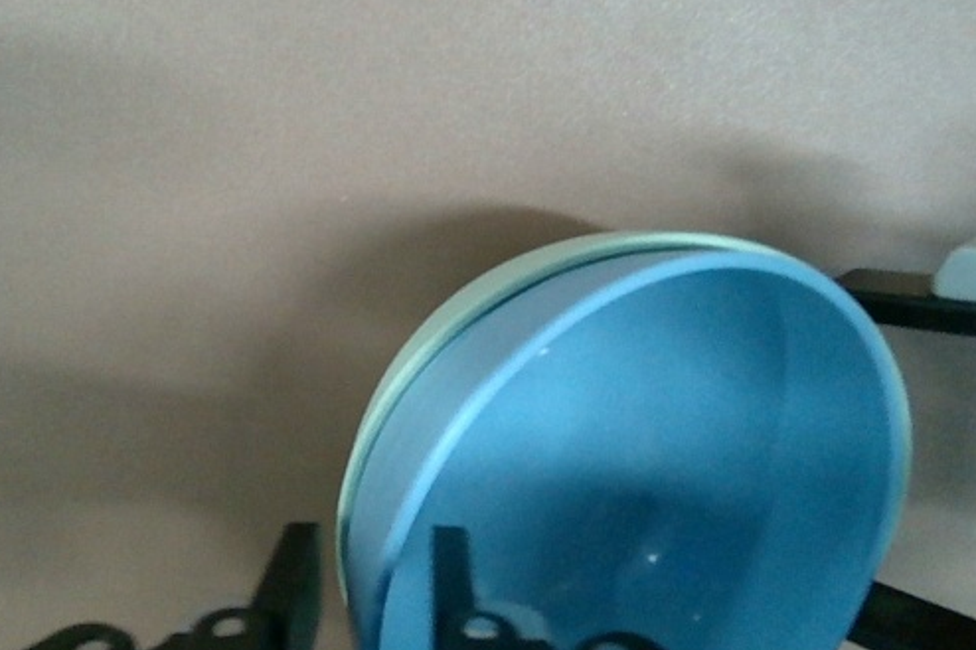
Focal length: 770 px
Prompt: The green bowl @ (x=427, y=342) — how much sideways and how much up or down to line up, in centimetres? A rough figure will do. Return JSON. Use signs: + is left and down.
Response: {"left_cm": -1, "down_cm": -5}

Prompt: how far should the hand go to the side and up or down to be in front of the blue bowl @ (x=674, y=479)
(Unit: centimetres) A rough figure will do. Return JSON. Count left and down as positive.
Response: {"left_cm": -8, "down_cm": -1}

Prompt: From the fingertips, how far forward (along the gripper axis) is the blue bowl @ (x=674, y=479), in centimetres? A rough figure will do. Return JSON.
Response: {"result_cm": 5}

